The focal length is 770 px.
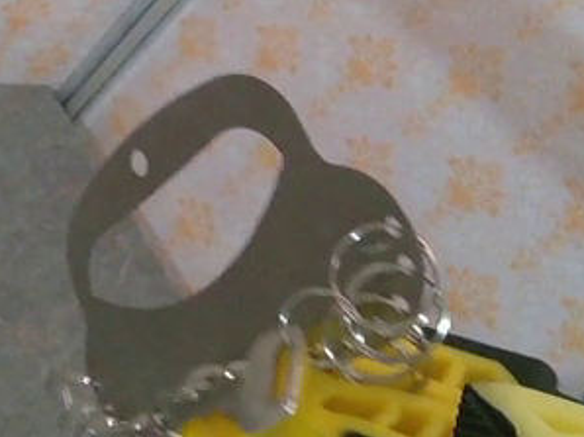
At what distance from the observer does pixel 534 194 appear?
0.654 metres

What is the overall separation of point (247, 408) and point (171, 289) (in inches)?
23.23

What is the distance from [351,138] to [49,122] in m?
0.312

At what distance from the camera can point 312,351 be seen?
0.184 metres

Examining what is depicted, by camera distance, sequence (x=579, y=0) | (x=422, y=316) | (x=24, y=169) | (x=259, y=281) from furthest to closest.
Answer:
(x=24, y=169), (x=579, y=0), (x=259, y=281), (x=422, y=316)

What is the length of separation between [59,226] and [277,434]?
0.546 m

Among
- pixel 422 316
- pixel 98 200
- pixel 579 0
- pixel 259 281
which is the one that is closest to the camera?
pixel 422 316

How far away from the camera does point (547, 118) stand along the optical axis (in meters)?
0.642

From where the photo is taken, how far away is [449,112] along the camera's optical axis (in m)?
0.675

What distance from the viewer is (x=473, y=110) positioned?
0.667 metres

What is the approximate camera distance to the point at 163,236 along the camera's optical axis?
828 mm

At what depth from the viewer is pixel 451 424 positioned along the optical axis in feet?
0.601

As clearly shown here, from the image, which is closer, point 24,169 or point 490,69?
point 490,69

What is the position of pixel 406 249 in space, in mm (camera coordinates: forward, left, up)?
(170, -24, -6)

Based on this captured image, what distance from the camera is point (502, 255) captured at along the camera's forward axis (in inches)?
26.44

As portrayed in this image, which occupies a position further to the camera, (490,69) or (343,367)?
(490,69)

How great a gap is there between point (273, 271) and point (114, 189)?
7.1cm

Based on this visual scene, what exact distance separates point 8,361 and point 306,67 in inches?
14.76

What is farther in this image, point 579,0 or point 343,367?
point 579,0

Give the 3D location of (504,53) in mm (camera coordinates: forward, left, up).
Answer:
(649, -173, 136)

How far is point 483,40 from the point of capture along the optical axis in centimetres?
65.6

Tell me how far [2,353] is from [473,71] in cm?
44.1

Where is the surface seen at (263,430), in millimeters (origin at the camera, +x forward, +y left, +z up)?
(181, 7, -48)
